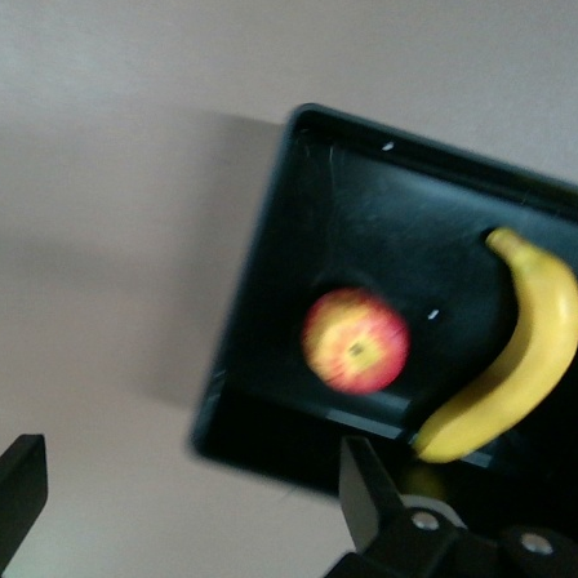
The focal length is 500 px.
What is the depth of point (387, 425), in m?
0.428
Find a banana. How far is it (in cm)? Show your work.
Location: (537, 355)
Edges: (477, 447), (546, 252)
Apparent size = sqrt((546 - 477)**2 + (447 - 252)**2) = 207 px
Actual size ~ 15.6 cm
Depth = focal length * actual size / apparent size = 500 * 15.6 / 207 = 37.7 cm
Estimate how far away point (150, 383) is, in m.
0.442
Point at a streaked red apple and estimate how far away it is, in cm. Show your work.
Location: (354, 336)
Edges: (315, 302), (392, 380)
Apparent size = sqrt((392 - 315)**2 + (380 - 302)**2) = 110 px
Actual size ~ 7.6 cm
Depth = focal length * actual size / apparent size = 500 * 7.6 / 110 = 34.5 cm
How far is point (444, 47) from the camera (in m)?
0.354
